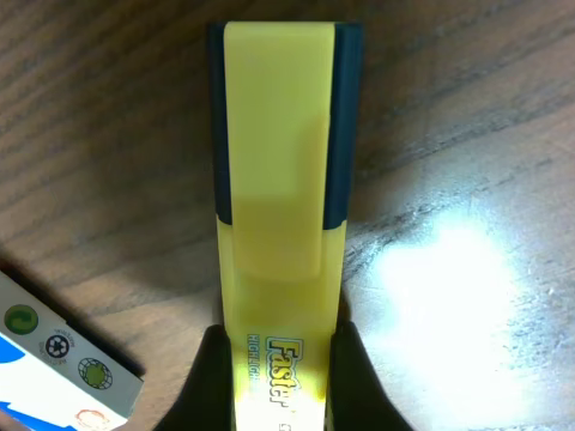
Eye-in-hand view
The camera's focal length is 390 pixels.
[request] What's the depth to pixel 403,77?
A: 3.2 centimetres
B: 6.8 centimetres
[reply] B: 6.8 centimetres
[request] In three-dimensional space, how far apart are pixel 462,389 and pixel 129,347?
A: 4.6 centimetres
B: 12.8 centimetres
C: 9.1 centimetres
D: 6.4 centimetres
[reply] C: 9.1 centimetres
[request] Depth estimate for pixel 129,347, please.
A: 22.9 centimetres
B: 10.6 centimetres
[reply] B: 10.6 centimetres
[request] So how far away from us is pixel 170,315 in this picture?
A: 5.2 centimetres
B: 9.9 centimetres
[reply] B: 9.9 centimetres
[request] Is distance camera to pixel 223,208 smaller than 3.4 centimetres?
A: Yes
B: No
[reply] B: No
